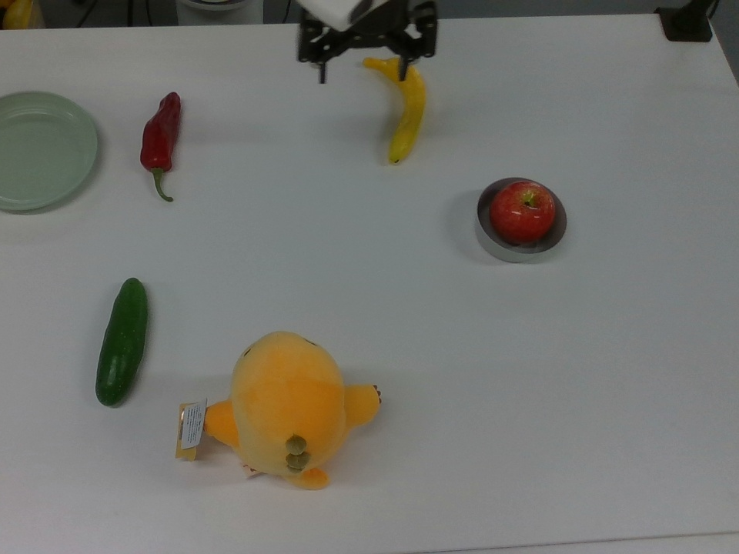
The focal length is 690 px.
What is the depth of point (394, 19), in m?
0.683
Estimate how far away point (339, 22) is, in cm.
61.9
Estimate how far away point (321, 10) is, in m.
0.622
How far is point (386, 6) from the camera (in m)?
0.660
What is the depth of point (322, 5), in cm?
61.6
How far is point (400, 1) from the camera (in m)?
0.663
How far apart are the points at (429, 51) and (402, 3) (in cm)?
10.3
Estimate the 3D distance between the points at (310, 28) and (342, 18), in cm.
11.5
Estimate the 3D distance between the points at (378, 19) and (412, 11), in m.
0.068
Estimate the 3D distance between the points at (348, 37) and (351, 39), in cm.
0.6
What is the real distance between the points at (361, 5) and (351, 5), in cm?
1.4
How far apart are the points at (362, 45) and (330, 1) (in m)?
0.146
